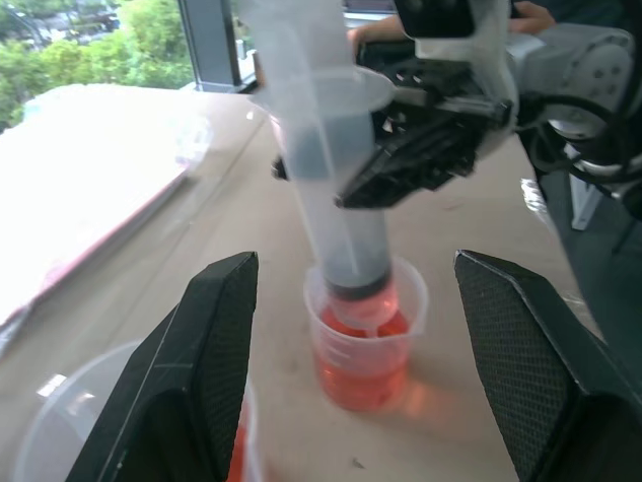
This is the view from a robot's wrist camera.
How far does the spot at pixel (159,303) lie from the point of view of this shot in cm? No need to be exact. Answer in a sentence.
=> Seen from the camera, the spot at pixel (159,303) lies at a depth of 35 cm.
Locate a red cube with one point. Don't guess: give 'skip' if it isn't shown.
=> skip
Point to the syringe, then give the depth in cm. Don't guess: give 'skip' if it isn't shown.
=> (326,169), 18 cm
